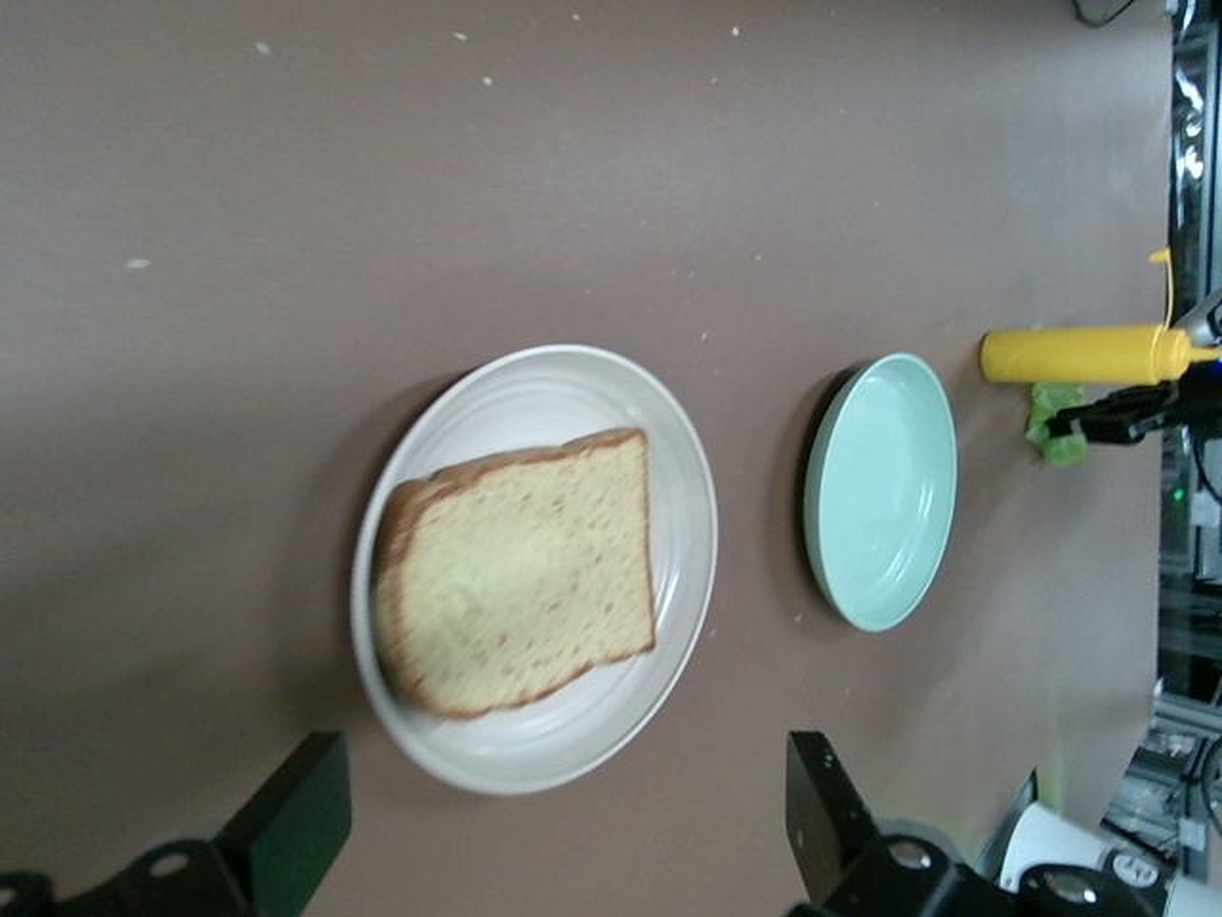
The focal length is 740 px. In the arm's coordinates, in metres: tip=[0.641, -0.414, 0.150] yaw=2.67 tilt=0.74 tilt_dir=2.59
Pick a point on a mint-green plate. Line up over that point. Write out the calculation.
Mint-green plate: pixel (883, 490)
Where the gripper would land: (306, 592)
Error right in the image ≈ 0.423 m
Error up in the image ≈ -0.015 m, ignoring height (the point only appears above the landing spot because of the viewpoint)
Image right, in the arm's axes = (cos(yaw), sin(yaw)) = (cos(2.67), sin(2.67)) = (-0.891, 0.454)
Image up, in the arm's axes = (-sin(yaw), cos(yaw)) = (-0.454, -0.891)
Move = error right × image right + error up × image up = 0.423 × (-0.891, 0.454) + (-0.015) × (-0.454, -0.891) = (-0.370, 0.205) m
Target = tip + move = (0.641, -0.414) + (-0.370, 0.205) = (0.271, -0.209) m
Distance to move = √((-0.370)² + 0.205²) = 0.423 m
Lined up already (within 0.02 m)? 0.423 ≥ 0.02, so no
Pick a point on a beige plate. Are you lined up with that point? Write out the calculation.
Beige plate: pixel (554, 755)
Where the gripper would land: (306, 592)
Error right in the image ≈ 0.103 m
Error up in the image ≈ -0.100 m
Image right, in the arm's axes = (cos(yaw), sin(yaw)) = (cos(2.67), sin(2.67)) = (-0.891, 0.454)
Image up, in the arm's axes = (-sin(yaw), cos(yaw)) = (-0.454, -0.891)
Move = error right × image right + error up × image up = 0.103 × (-0.891, 0.454) + (-0.100) × (-0.454, -0.891) = (-0.046, 0.136) m
Target = tip + move = (0.641, -0.414) + (-0.046, 0.136) = (0.595, -0.278) m
Distance to move = √((-0.046)² + 0.136²) = 0.144 m
Lined up (within 0.02 m)? 0.144 ≥ 0.02, so no
